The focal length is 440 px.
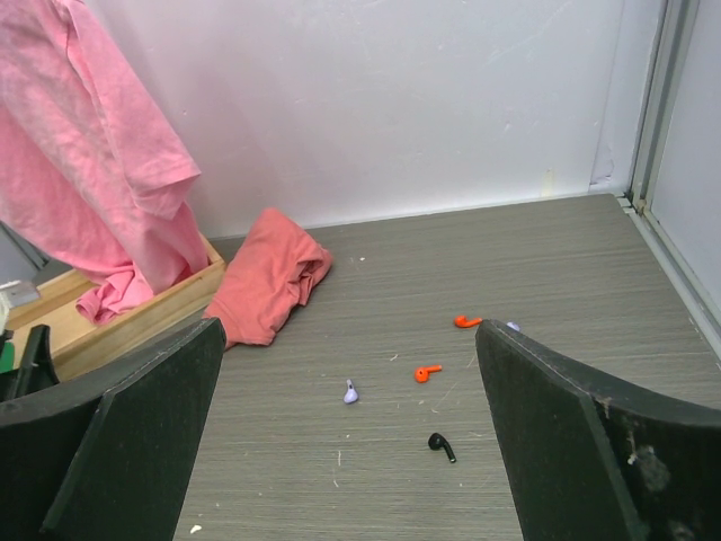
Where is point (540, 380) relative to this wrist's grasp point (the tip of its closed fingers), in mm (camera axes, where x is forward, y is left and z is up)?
(-51, -44, -6)

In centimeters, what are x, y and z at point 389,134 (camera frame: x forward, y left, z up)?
(70.8, -5.6, 22.6)

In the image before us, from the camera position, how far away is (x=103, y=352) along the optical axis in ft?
2.07

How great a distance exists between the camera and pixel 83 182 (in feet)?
1.88

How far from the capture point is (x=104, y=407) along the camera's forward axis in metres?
0.08

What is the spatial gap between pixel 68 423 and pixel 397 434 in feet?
1.37

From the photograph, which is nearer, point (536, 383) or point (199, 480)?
point (536, 383)

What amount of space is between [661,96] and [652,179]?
0.403ft

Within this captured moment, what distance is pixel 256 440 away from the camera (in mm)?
488

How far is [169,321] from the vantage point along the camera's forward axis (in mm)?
669

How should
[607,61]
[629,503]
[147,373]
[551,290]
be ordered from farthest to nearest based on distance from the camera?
[607,61] > [551,290] > [147,373] > [629,503]

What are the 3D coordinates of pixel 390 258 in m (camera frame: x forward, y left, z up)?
(0.681, -0.055, 0.026)

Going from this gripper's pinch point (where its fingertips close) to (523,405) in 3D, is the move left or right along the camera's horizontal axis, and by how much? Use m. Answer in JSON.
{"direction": "right", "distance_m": 0.044}

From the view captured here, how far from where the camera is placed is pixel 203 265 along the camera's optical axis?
69.4 cm

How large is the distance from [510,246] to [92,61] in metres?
0.56

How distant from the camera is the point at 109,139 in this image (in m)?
0.47

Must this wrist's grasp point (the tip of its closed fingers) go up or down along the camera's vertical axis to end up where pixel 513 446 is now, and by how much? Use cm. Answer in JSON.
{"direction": "down", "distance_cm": 2.8}

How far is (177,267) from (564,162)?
2.053 ft

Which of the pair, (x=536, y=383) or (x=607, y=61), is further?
(x=607, y=61)

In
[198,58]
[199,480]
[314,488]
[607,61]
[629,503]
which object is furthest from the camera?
[198,58]

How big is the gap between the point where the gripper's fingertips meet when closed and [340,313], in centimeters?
46.5

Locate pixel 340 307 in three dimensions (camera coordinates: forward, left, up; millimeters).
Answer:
(624, 19, -44)

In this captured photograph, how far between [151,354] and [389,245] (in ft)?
2.02

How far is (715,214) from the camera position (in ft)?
1.66

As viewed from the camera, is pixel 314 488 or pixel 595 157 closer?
pixel 314 488

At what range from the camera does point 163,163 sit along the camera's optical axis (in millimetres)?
502

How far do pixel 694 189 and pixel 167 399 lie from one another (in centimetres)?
65.9
